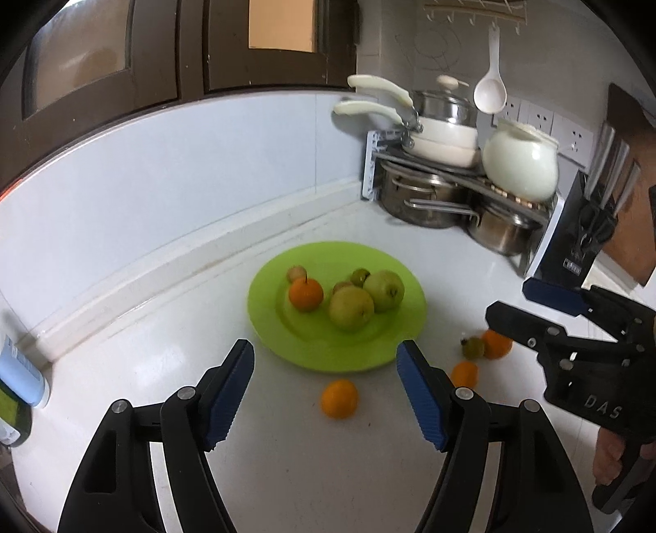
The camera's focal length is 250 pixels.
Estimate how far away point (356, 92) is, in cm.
47.8
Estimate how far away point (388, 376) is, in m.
0.241
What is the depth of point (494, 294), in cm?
33.5
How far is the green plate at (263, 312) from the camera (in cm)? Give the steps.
Real size ≈ 21.7 cm
Edges: (247, 307), (427, 307)
Size in pixels = 427 - 247 = 180 px
Depth = focal length × real size / size in pixels = 250 × 21.7 / 180 = 30.1 cm
